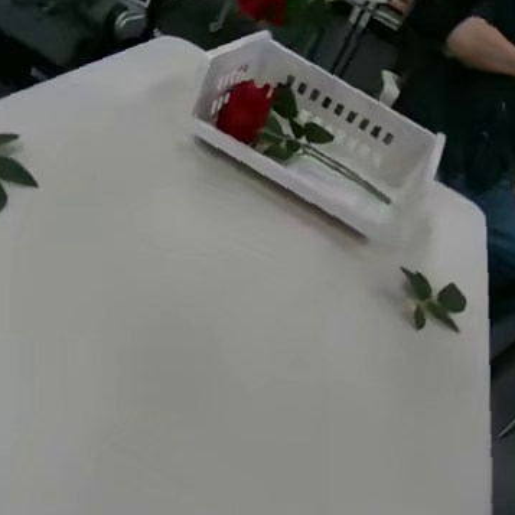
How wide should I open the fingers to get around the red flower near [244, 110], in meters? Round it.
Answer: 0.06 meters
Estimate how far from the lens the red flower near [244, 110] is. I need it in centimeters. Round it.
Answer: 82 centimeters
